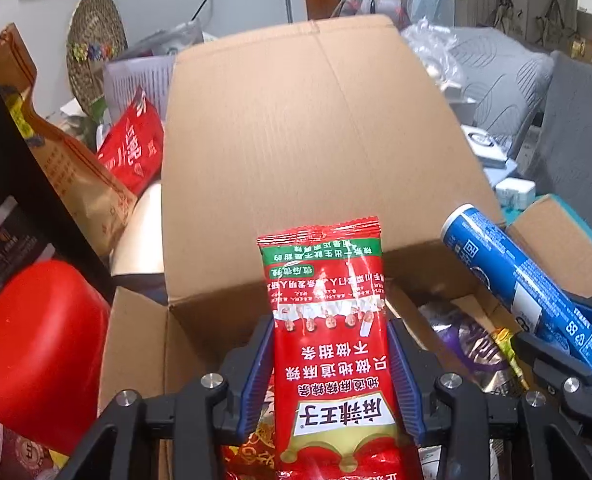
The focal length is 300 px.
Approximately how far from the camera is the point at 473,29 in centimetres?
46.6

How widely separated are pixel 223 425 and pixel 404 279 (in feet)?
0.533

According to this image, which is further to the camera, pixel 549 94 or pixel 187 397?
pixel 549 94

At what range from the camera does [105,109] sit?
364 mm

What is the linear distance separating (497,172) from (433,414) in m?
0.375

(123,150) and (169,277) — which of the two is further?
(123,150)

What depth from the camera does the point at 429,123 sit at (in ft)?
0.644

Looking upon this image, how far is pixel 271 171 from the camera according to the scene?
189mm

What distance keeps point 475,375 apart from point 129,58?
1.717ft

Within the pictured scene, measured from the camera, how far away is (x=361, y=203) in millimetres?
180

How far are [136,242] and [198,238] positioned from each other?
0.381 feet

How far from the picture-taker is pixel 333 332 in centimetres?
11.1

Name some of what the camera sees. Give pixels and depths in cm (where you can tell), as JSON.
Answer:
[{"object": "tube", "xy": [536, 302], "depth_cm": 10.0}, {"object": "red lid", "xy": [40, 348]}, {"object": "open cardboard box", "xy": [319, 124], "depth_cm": 19.9}, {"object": "red snack packet", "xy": [337, 354], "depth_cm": 10.6}]

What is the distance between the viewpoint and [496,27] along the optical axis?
112.8 cm

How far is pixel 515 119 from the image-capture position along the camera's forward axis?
0.384 metres

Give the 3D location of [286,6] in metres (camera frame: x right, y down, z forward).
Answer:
(-0.047, -0.638, 0.627)

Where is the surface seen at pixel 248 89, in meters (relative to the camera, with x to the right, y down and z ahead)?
(-0.040, -0.120, 0.214)
